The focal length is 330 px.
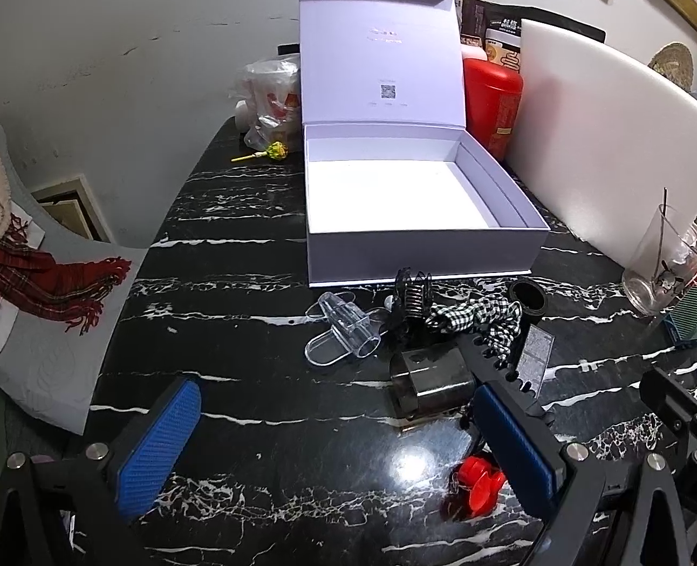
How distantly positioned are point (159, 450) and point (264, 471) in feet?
0.428

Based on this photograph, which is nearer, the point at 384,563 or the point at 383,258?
the point at 384,563

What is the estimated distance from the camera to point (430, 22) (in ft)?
1.144

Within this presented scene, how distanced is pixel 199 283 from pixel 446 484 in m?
0.261

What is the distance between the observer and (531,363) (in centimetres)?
21.9

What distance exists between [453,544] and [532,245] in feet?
0.850

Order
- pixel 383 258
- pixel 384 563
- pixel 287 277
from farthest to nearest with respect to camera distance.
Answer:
pixel 287 277, pixel 383 258, pixel 384 563

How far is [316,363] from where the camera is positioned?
9.14 inches

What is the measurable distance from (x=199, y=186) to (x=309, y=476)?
37.0 centimetres

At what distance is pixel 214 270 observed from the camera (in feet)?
0.965

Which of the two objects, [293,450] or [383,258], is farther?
[383,258]

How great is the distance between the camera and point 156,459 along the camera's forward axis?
71 mm

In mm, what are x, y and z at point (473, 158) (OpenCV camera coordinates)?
(167, -163, 394)

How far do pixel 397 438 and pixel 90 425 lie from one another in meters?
0.234

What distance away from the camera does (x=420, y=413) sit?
19.6 centimetres

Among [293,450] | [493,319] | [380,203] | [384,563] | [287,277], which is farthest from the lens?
[380,203]

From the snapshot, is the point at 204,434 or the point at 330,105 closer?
the point at 204,434

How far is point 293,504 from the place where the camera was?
169mm

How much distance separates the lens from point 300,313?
10.50 inches

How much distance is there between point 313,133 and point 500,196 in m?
0.245

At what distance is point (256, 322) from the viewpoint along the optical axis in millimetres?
258

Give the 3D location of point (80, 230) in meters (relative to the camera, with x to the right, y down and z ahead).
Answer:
(-0.751, -0.151, 0.697)

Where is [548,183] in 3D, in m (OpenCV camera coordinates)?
(0.277, -0.136, 0.383)
